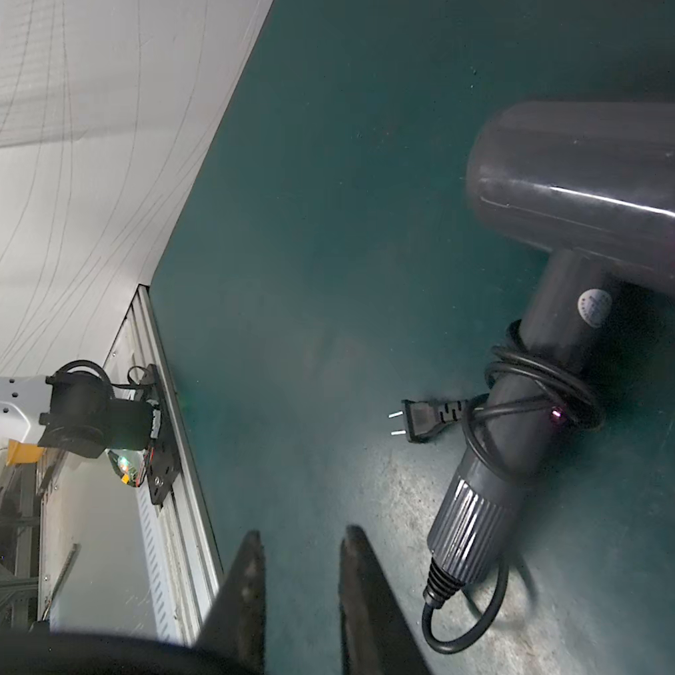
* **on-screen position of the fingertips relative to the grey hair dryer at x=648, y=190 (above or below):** Below
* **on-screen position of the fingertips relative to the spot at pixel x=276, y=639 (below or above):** Above
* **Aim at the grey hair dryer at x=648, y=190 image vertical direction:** Up
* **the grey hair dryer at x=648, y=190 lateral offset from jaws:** 14.0cm right
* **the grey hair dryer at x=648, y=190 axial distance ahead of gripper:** 12.0cm
